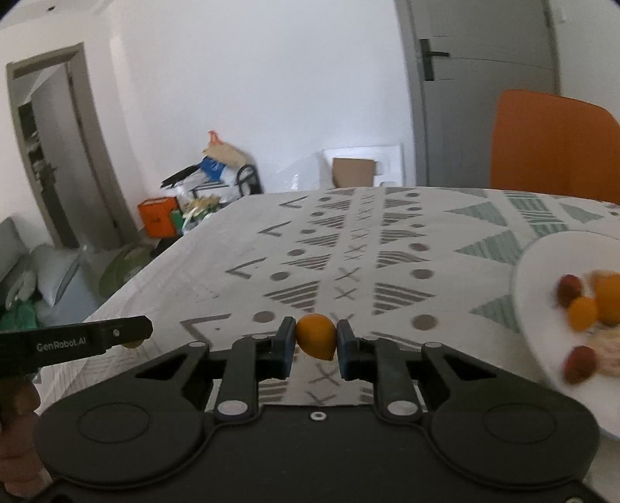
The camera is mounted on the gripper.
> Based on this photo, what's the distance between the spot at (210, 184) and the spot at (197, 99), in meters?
0.635 meters
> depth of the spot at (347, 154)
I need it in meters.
1.595 meters
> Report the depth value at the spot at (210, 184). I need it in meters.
1.769 meters
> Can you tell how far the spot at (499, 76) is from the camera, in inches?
41.9 inches
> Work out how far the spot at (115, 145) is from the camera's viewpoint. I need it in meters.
1.972 meters
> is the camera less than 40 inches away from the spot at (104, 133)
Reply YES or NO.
NO
